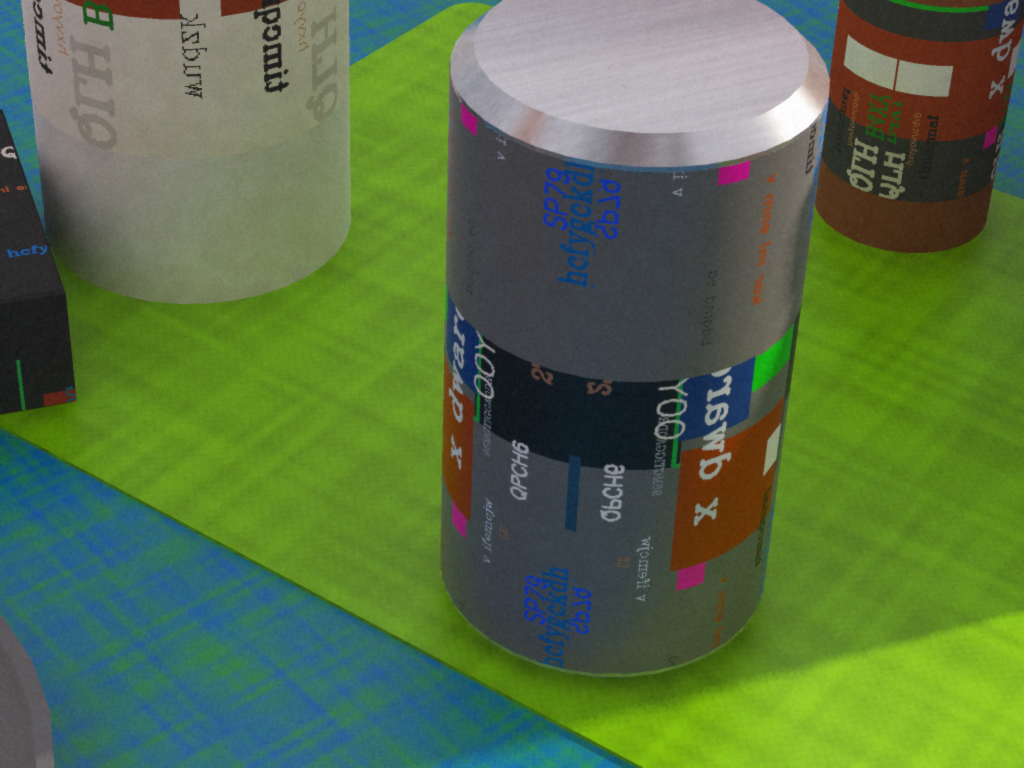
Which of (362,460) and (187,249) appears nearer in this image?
(362,460)

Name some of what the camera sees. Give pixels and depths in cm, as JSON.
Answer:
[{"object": "can", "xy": [621, 321], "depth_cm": 38.6}]

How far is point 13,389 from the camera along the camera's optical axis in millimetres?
498

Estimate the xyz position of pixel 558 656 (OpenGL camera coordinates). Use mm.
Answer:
(9, -52, -434)

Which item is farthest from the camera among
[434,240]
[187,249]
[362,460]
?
[434,240]

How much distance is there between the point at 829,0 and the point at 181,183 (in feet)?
0.80

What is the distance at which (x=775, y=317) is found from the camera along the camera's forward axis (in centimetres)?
40.0

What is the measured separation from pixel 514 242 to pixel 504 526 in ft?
0.21

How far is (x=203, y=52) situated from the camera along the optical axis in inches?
19.65

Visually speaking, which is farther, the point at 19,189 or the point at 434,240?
the point at 434,240

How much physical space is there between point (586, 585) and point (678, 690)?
0.109 feet

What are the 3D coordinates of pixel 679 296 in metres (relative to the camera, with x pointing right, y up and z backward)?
(0.028, 0.015, -0.383)

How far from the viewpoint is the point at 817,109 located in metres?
0.38

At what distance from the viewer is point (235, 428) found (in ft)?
1.64

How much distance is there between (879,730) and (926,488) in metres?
0.08

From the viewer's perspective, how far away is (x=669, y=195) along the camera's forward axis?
371 mm

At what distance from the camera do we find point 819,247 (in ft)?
1.86

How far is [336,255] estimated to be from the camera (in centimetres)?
55.7
